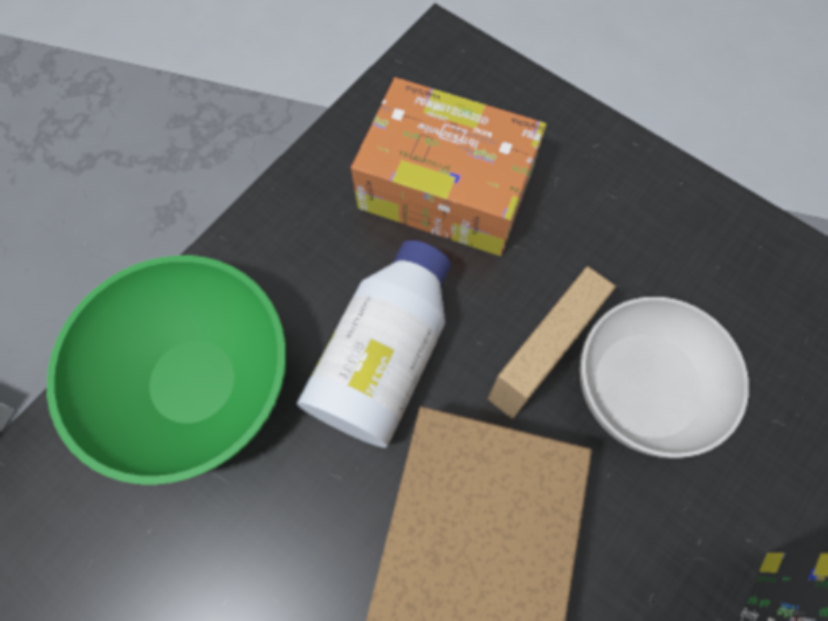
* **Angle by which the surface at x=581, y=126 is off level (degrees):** 0
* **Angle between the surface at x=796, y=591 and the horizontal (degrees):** 90
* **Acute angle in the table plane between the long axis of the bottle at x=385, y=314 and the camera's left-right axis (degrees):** 65
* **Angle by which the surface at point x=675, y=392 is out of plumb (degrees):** 90
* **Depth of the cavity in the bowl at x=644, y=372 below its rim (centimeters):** 2.5
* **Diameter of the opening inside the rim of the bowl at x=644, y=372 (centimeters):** 8.2
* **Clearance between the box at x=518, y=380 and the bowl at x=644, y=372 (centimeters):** 0.4
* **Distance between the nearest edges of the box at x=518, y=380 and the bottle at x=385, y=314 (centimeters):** 3.8
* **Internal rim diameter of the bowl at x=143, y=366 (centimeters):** 11.2
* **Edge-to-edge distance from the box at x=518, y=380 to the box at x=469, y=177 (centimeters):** 4.8
